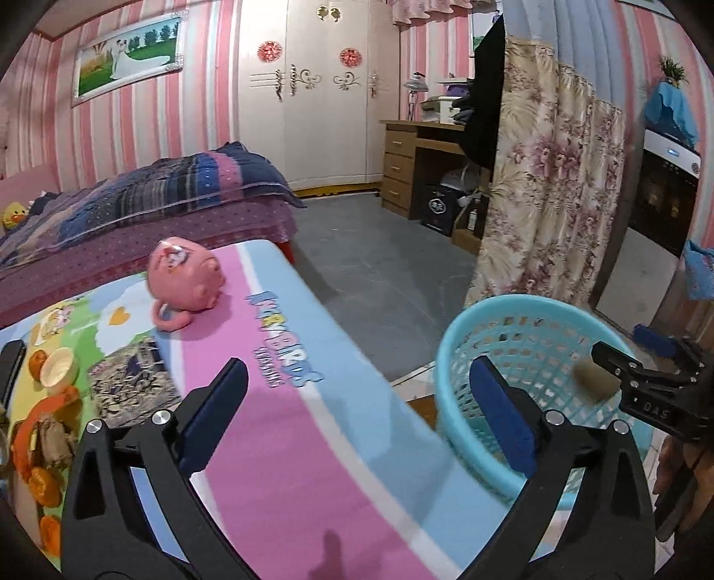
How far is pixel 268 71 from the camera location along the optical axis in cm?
169.4

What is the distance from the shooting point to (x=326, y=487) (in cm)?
13.7

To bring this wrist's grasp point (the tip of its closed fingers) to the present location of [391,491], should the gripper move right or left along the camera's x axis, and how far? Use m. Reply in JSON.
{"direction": "right", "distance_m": 0.022}

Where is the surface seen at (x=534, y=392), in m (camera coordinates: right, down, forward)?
(0.258, 0.158, 0.317)

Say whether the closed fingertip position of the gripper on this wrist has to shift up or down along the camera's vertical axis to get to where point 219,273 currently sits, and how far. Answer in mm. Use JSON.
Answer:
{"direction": "up", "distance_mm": 46}

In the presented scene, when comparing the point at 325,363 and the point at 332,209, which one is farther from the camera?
the point at 332,209

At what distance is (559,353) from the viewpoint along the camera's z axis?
282 millimetres

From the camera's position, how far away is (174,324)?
9.55 inches

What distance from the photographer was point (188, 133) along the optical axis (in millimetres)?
2074

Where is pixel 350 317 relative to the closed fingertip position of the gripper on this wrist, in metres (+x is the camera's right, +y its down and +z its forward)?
(-0.026, 0.094, 0.931)

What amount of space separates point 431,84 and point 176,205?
2295 mm

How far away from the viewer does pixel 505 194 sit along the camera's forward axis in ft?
1.921

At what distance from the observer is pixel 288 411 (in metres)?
0.184

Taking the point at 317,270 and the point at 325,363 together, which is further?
the point at 317,270

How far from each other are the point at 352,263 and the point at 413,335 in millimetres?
573

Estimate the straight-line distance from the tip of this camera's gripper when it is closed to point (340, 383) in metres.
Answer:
0.092

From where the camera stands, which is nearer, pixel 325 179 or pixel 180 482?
pixel 180 482

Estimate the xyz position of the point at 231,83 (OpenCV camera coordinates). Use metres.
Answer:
(-1.263, -2.020, 2.015)

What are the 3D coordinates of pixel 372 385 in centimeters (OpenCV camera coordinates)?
(1.3, 8.2, 21.2)

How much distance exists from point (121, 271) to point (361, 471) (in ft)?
3.646

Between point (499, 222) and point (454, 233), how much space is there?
42.45 inches

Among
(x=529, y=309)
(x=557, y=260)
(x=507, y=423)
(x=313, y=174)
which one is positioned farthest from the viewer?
(x=313, y=174)

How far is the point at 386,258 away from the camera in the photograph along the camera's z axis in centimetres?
147.2

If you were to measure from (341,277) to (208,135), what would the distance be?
7.346ft

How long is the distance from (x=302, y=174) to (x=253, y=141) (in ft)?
1.832

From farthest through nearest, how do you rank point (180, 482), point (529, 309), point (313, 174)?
point (313, 174)
point (529, 309)
point (180, 482)

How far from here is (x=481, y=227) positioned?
1.508 meters
